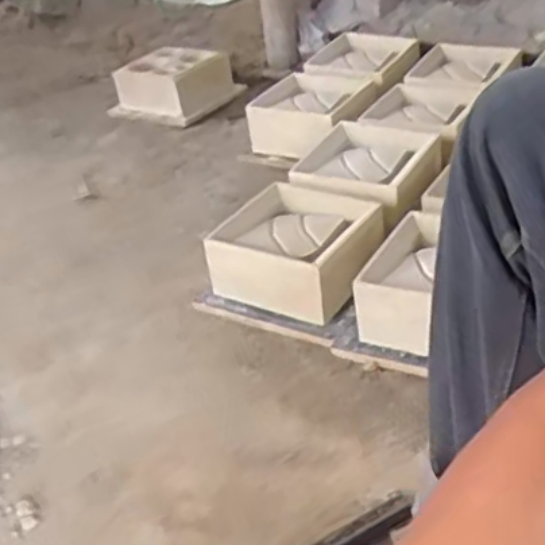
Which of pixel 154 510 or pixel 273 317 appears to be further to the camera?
pixel 273 317

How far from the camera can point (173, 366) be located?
1133 mm

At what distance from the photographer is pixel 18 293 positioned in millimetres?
1340

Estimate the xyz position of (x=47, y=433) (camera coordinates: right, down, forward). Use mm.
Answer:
(-288, 209, 1029)

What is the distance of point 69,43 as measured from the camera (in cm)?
249.5

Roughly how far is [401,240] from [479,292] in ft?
2.011

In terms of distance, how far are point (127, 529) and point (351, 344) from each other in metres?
0.400

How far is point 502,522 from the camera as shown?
0.347m

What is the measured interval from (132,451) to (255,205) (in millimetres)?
452

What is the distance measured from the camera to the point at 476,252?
0.534 metres

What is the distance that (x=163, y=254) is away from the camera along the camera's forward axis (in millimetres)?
1385

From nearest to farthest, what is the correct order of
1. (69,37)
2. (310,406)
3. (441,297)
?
(441,297), (310,406), (69,37)

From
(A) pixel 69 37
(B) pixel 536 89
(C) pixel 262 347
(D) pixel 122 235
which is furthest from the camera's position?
(A) pixel 69 37

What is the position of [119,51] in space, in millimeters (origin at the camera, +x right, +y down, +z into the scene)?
(-458, -664, 2441)

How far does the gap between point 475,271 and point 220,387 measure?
2.000ft

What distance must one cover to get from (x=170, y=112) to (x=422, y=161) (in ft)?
2.659

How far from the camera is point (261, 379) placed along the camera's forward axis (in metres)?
1.094

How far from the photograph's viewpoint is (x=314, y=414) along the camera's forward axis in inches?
39.93

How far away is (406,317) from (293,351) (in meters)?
0.178

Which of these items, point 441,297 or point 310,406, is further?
point 310,406

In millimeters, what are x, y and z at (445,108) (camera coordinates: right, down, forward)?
(357, -338, 1601)

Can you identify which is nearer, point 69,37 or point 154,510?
point 154,510

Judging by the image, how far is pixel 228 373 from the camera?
3.661 feet
